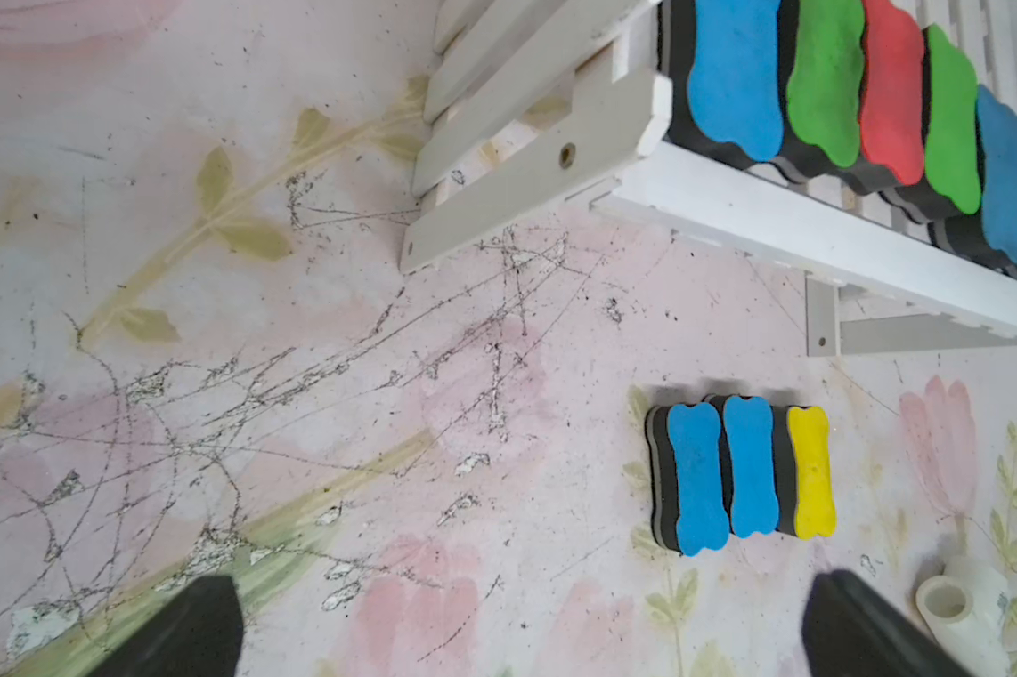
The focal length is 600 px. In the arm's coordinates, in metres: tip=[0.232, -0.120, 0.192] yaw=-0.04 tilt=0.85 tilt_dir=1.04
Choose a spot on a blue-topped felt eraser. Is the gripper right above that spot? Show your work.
Blue-topped felt eraser: at (691, 422)
Where the gripper would land: (317, 504)
Gap right in the image ≈ 0.188 m
Gap up in the image ≈ 0.033 m
Image right, in the arm's axes = (cos(yaw), sin(yaw)) = (cos(-0.04), sin(-0.04)) = (0.999, -0.040)
Image up, in the arm's axes = (-sin(yaw), cos(yaw)) = (0.040, 0.999)
Move = gap right × image right + gap up × image up = 0.188 × (0.999, -0.040) + 0.033 × (0.040, 0.999) = (0.189, 0.025) m
New position = tip + move = (0.232, -0.120) + (0.189, 0.025) = (0.421, -0.095) m
Distance to move = √(0.189² + 0.025²) = 0.191 m
Lined up (within 0.02 m)? 0.191 ≥ 0.02, so no
